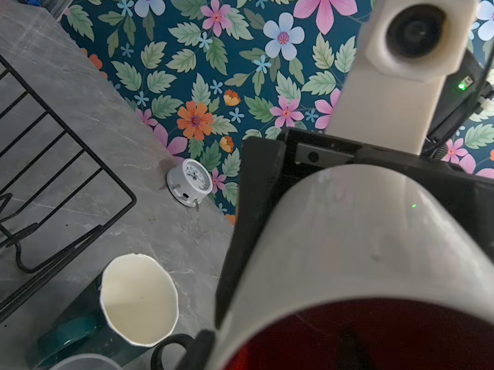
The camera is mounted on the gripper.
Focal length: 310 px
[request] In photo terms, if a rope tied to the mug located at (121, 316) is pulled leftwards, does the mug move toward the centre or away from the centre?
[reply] Away from the centre.
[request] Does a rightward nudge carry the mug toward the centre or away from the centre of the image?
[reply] Toward the centre.
